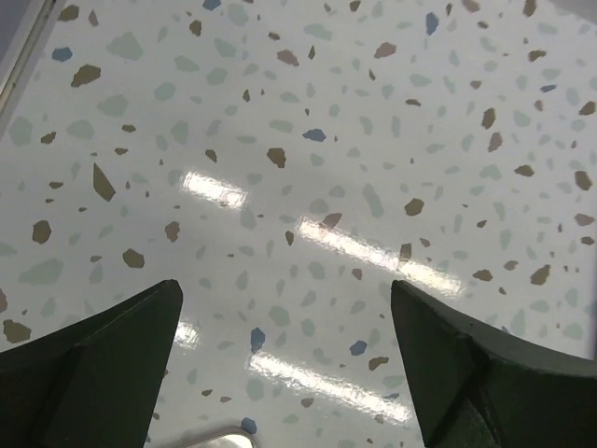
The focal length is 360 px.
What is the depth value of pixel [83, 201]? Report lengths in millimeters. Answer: Pixel [83, 201] sits about 297 millimeters away.
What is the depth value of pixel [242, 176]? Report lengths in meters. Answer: Roughly 0.312 meters.
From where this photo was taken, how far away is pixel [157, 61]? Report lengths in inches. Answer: That's 12.1 inches.
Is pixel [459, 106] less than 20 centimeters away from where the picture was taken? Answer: no
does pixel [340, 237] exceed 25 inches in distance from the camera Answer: no
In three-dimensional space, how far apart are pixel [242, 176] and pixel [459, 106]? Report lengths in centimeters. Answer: Around 21.1 centimeters.
